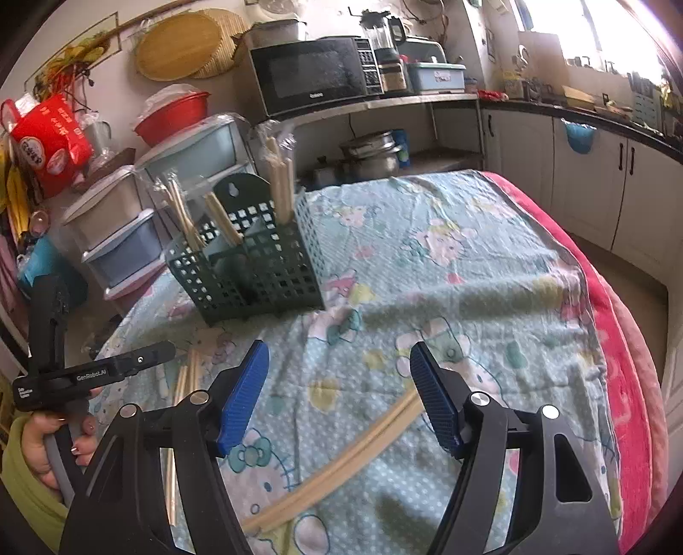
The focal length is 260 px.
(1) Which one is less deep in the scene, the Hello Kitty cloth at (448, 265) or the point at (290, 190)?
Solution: point at (290, 190)
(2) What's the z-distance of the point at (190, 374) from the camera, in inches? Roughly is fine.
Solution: 10
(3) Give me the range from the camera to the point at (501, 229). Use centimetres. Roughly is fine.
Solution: 33
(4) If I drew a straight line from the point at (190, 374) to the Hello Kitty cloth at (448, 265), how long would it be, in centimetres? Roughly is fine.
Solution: 33
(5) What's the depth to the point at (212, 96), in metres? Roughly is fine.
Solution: 0.80
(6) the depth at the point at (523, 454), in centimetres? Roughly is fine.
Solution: 5
